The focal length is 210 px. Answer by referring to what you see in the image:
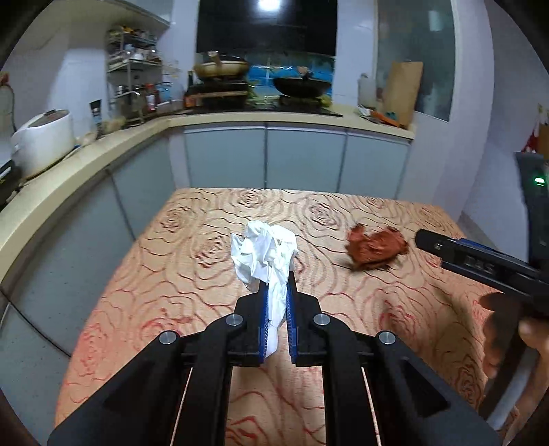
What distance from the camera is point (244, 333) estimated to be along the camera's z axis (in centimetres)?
7.2

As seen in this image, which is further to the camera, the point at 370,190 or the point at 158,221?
the point at 370,190

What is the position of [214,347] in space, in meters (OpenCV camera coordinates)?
(-0.020, 0.039, 0.060)

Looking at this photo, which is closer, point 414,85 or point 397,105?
point 414,85

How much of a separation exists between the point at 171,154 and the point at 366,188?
0.974m

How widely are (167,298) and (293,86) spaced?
1016mm

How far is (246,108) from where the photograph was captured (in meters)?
0.857

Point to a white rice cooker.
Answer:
(43, 140)

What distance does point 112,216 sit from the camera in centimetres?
44.8

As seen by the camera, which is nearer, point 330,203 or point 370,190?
point 330,203

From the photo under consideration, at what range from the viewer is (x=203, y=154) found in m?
0.862

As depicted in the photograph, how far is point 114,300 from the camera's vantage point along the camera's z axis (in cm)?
20.0

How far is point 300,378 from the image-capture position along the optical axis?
6.06 inches

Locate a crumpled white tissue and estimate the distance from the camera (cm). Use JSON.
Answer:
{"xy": [263, 255], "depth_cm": 11.7}

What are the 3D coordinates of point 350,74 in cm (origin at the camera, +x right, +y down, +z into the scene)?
(51.9, -103.9, 109.1)

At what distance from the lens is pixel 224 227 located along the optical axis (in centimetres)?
32.7

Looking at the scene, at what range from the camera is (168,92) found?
0.964 meters

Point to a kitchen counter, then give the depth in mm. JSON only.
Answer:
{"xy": [103, 143], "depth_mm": 491}

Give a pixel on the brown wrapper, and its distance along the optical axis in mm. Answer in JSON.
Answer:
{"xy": [375, 244], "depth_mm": 233}

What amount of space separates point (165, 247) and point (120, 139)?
486mm

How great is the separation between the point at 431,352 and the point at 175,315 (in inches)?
11.48

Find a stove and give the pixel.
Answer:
(308, 109)
